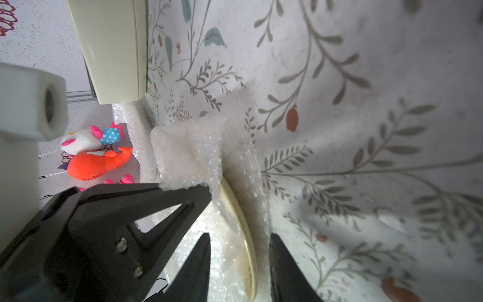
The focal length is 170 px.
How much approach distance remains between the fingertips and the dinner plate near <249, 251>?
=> 18 mm
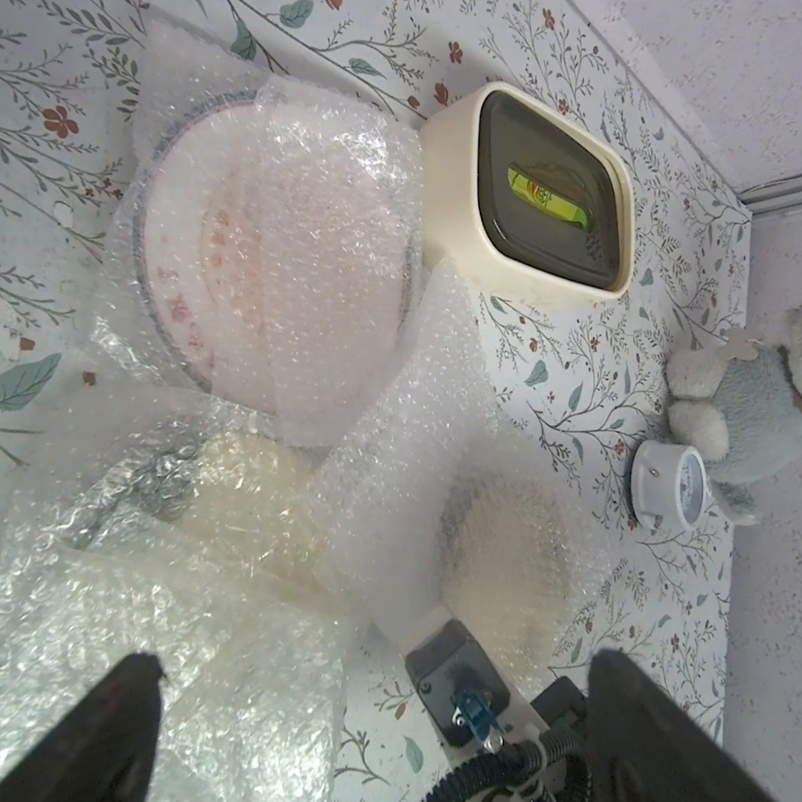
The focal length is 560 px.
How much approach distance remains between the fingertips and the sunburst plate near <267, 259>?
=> 239 mm
